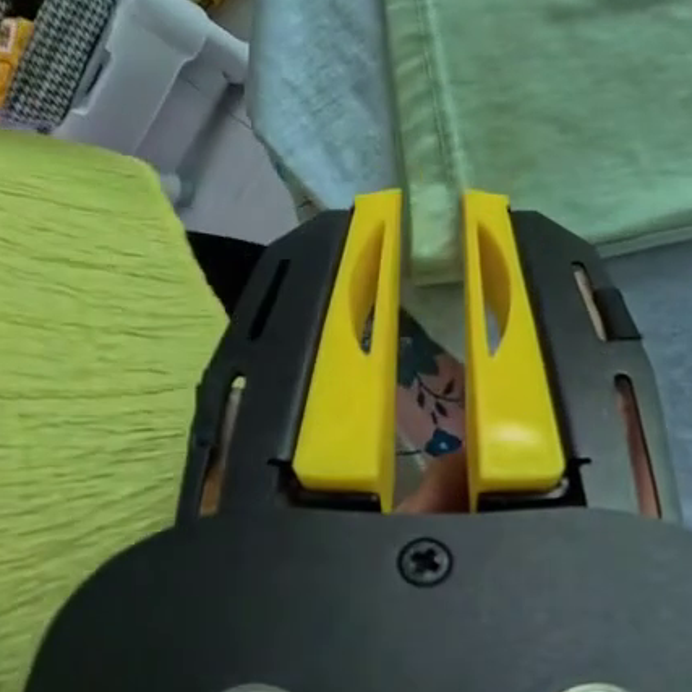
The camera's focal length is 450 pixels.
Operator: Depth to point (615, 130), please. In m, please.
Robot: Point (615, 130) sits 0.150 m from the camera.
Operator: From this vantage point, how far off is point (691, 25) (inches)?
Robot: Point (691, 25) has a depth from the camera of 4.8 in.
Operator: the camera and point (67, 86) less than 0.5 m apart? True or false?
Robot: false
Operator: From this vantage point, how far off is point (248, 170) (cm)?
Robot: The camera sees point (248, 170) at a depth of 132.1 cm.
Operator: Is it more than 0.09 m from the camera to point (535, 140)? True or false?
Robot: true
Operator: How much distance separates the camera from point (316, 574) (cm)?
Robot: From the viewpoint of this photo, point (316, 574) is 5.5 cm away.
